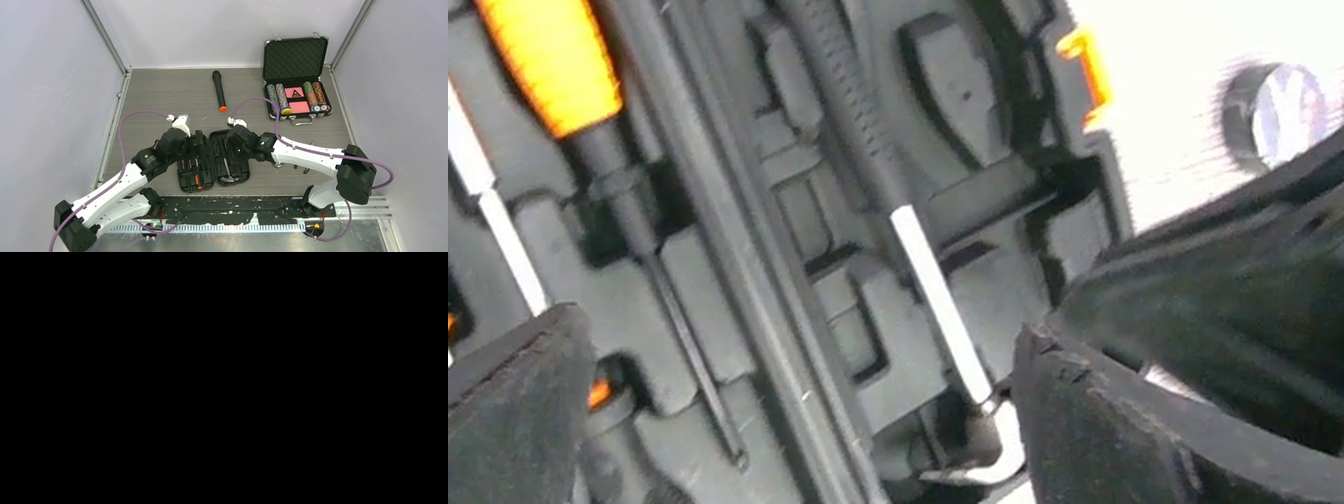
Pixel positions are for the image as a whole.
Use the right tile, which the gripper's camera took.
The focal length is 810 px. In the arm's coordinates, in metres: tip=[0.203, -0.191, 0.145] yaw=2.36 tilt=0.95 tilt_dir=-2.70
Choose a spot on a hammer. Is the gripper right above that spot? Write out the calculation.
Hammer: pixel (850, 101)
Where the gripper would land: (649, 293)
Error right in the image ≈ 0.066 m
Error up in the image ≈ 0.063 m
Image right, in the arm's axes = (cos(yaw), sin(yaw)) = (cos(2.36), sin(2.36)) = (-0.710, 0.704)
Image up, in the arm's axes = (-sin(yaw), cos(yaw)) = (-0.704, -0.710)
Move = error right · image right + error up · image up = 0.066 · (-0.710, 0.704) + 0.063 · (-0.704, -0.710) = (-0.091, 0.002) m
Goal = tip + move = (0.203, -0.191) + (-0.091, 0.002) = (0.112, -0.189) m
Length of the move = √((-0.091)² + 0.002²) = 0.091 m
Lined up (within 0.02 m)? 0.091 ≥ 0.02, so no
